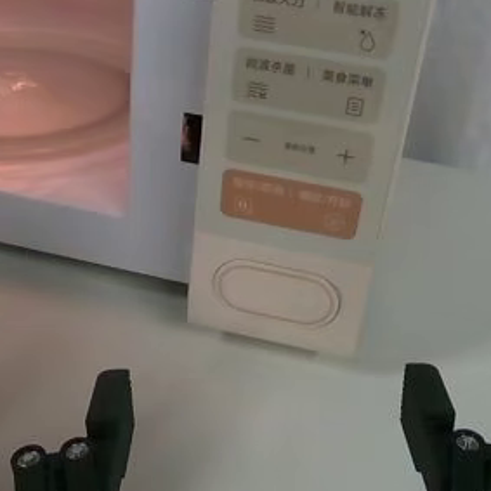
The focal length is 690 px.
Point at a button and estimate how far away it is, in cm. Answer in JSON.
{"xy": [268, 290], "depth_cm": 31.0}
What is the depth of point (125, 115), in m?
0.448
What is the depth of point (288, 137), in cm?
27.6
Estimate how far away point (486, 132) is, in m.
0.615
